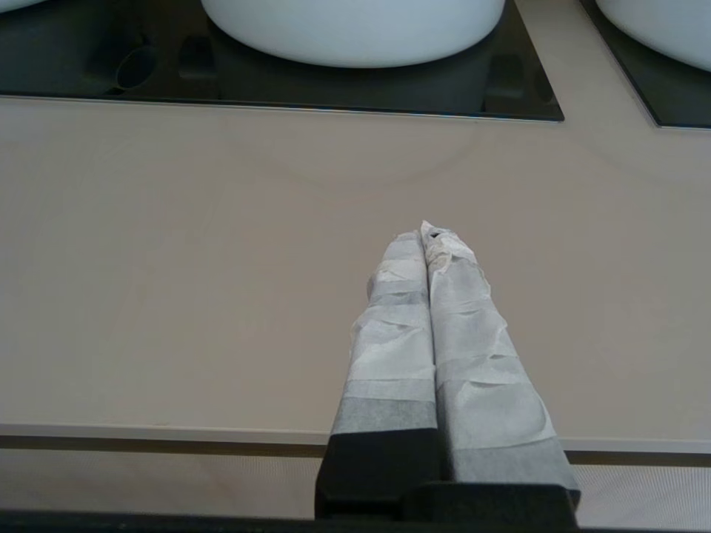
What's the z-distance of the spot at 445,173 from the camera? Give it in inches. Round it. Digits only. 14
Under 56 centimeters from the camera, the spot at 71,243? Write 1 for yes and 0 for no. 1
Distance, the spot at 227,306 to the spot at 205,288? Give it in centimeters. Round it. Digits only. 2
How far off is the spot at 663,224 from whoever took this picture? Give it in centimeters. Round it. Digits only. 31
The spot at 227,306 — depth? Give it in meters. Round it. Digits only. 0.28
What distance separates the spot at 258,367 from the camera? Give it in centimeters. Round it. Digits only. 25
